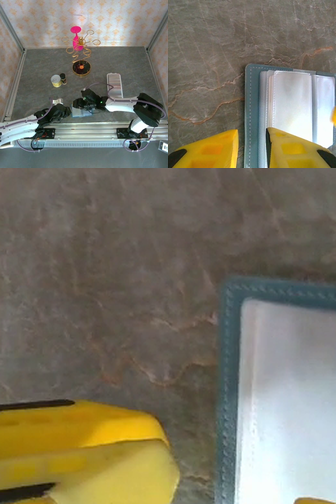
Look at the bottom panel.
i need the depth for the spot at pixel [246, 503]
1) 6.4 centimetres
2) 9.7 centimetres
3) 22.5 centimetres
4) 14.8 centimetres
4)
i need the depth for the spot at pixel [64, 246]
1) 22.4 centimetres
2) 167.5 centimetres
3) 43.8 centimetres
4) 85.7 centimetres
1)
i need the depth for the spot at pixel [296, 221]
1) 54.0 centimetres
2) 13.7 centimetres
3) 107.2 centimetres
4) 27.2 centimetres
2)
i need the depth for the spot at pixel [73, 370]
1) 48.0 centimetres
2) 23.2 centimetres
2)
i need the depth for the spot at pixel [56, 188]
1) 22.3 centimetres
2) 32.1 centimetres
1)
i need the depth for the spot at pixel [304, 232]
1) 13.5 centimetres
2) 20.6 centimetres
1)
